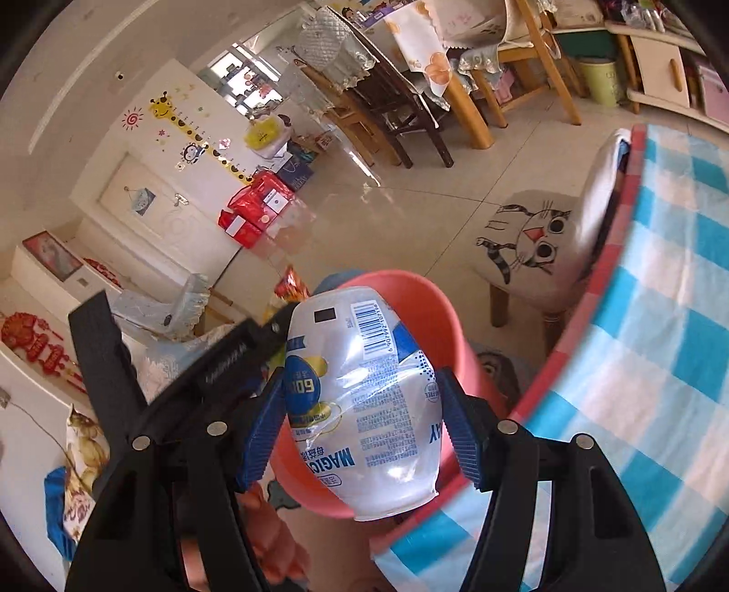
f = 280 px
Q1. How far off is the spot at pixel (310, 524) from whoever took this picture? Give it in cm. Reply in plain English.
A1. The estimated depth of the spot at pixel (310, 524) from the camera is 30.2 centimeters.

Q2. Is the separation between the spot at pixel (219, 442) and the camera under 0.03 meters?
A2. no

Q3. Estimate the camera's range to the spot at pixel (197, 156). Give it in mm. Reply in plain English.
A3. In camera coordinates, the spot at pixel (197, 156) has a depth of 2351 millimeters.

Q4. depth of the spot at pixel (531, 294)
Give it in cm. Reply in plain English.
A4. The z-distance from the camera to the spot at pixel (531, 294) is 39.7 centimeters.

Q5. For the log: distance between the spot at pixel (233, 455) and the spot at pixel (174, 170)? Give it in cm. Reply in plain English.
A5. The estimated distance from the spot at pixel (174, 170) to the spot at pixel (233, 455) is 336.8 centimeters.

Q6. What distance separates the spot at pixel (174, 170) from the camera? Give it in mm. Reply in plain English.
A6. In this image, the depth of the spot at pixel (174, 170) is roughly 2284 millimeters.

